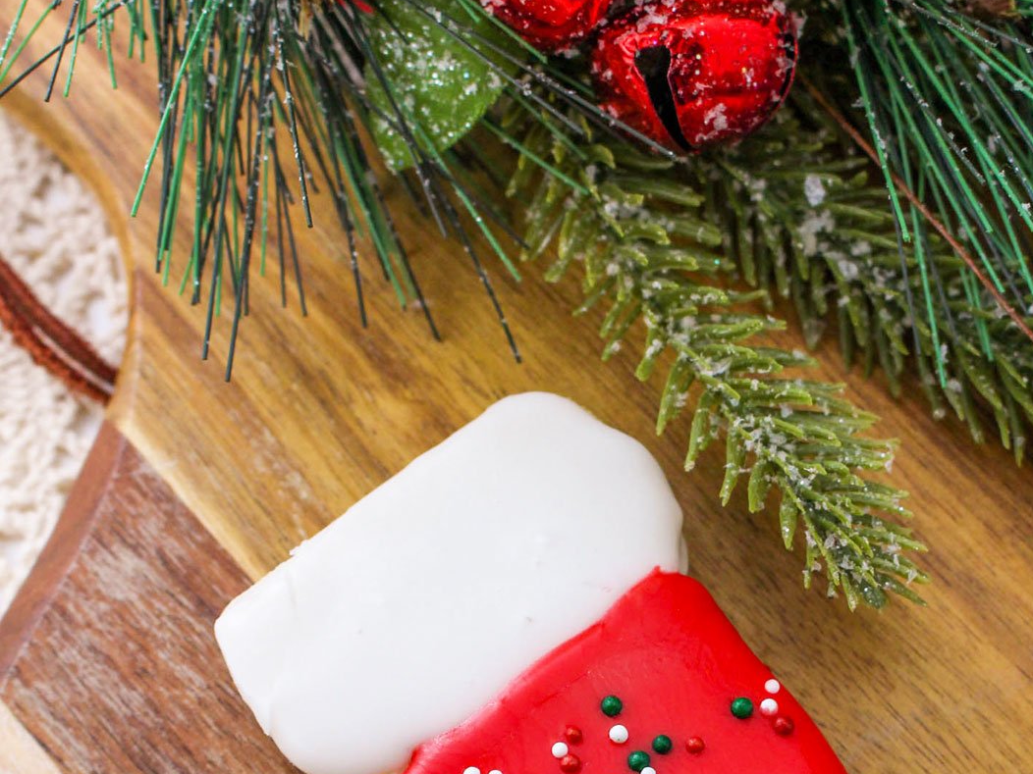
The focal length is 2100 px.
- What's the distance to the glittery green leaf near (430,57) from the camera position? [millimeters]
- approximately 224mm
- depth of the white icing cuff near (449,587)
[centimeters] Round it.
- approximately 23cm
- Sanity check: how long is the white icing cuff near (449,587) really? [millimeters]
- approximately 51mm
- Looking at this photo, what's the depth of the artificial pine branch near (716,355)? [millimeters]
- approximately 224mm
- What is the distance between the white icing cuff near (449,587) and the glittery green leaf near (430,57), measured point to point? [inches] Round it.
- approximately 2in
